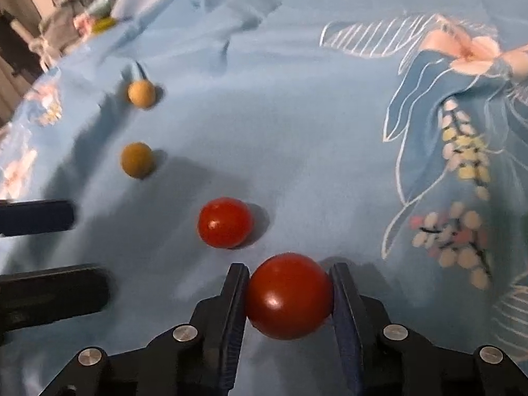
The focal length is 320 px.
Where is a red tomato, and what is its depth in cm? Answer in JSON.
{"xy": [289, 297], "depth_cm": 10.0}
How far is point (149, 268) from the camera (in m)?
0.170
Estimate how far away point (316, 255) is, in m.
0.154
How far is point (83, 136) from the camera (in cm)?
23.4
